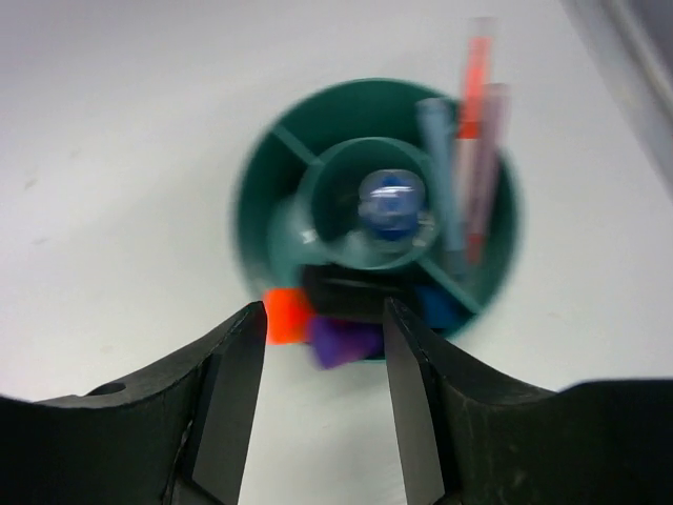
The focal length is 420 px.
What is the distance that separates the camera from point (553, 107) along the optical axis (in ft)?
0.991

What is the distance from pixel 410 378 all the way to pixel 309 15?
1.077 ft

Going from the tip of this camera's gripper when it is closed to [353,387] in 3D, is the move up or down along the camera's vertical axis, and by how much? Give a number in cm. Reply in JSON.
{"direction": "down", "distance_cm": 7.3}

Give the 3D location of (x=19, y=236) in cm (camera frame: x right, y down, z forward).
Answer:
(-25.7, -1.6, 33.1)

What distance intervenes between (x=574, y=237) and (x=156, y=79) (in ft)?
1.129

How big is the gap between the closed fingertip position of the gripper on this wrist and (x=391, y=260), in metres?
0.050

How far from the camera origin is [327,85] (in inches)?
12.69

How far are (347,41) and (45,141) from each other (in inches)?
10.25

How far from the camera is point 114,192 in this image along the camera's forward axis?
0.328m

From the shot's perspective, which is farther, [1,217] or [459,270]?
[1,217]

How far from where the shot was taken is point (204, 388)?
0.268 feet

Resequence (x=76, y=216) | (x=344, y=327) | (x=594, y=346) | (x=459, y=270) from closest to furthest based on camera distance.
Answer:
(x=344, y=327), (x=459, y=270), (x=594, y=346), (x=76, y=216)

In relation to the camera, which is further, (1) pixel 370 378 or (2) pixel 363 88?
(1) pixel 370 378

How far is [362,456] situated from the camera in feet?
0.931

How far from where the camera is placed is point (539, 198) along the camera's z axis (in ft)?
0.965

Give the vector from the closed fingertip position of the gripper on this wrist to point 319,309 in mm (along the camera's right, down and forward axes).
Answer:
(-3, 4, 27)

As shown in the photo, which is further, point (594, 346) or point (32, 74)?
point (32, 74)

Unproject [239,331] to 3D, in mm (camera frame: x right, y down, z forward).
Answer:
(-26, 20, 110)

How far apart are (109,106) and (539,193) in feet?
1.126

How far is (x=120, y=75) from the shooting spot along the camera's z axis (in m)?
0.341

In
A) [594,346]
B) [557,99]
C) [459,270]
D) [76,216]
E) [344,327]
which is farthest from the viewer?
[76,216]

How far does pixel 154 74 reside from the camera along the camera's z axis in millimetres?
338

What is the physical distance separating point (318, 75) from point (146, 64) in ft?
0.474

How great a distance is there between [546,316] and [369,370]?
127mm

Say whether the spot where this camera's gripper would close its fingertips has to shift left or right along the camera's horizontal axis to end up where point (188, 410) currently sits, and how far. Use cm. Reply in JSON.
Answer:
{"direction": "left", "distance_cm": 2.1}

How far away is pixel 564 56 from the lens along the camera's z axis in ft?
1.006

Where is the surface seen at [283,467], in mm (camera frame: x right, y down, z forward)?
(-38, 148, 288)
